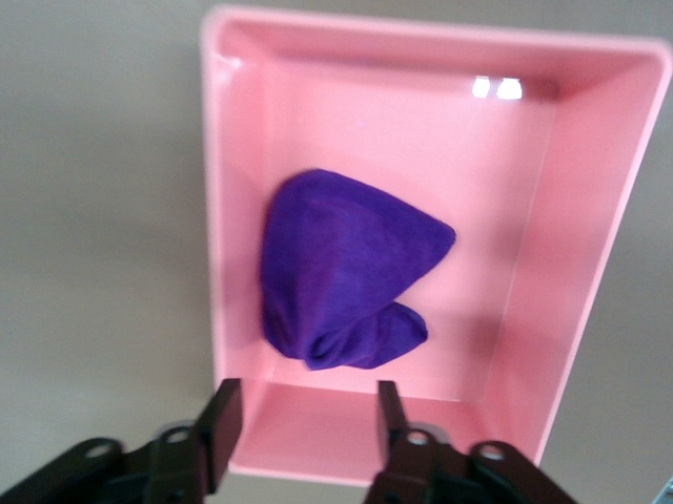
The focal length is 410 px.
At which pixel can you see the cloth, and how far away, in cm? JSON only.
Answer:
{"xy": [343, 268], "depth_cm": 29.4}

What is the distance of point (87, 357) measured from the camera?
410 mm

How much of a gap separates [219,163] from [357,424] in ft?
0.854

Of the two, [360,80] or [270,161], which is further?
[270,161]

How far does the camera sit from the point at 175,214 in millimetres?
351

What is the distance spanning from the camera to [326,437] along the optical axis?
35.1 centimetres

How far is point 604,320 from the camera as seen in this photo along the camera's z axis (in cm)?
36.5

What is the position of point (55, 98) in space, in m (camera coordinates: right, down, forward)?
(-0.227, -0.124, 0.322)

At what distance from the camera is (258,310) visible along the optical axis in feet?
1.154

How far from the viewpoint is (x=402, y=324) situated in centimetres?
36.1

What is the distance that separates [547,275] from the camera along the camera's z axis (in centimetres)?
30.3

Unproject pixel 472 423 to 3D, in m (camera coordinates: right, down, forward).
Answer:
(0.125, 0.160, 0.380)

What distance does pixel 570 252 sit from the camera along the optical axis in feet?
0.901

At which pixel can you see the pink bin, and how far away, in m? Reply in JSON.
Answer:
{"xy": [589, 242], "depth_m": 0.254}

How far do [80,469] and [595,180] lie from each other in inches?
11.39

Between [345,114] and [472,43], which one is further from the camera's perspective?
[345,114]

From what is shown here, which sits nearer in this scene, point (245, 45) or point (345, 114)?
point (245, 45)

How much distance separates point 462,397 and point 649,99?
29.7 centimetres

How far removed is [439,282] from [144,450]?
287 millimetres
